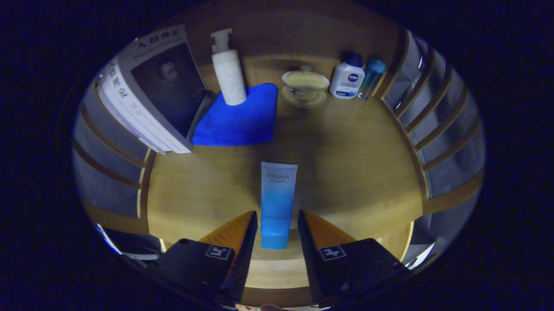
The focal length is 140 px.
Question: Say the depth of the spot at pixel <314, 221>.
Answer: In camera coordinates, the spot at pixel <314, 221> has a depth of 112 millimeters.

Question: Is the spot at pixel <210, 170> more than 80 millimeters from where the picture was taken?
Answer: Yep.

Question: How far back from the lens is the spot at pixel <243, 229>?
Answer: Along the camera's viewing axis, the spot at pixel <243, 229> is 99 millimeters out.

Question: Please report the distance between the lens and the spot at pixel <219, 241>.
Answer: The z-distance from the camera to the spot at pixel <219, 241> is 75 millimeters.

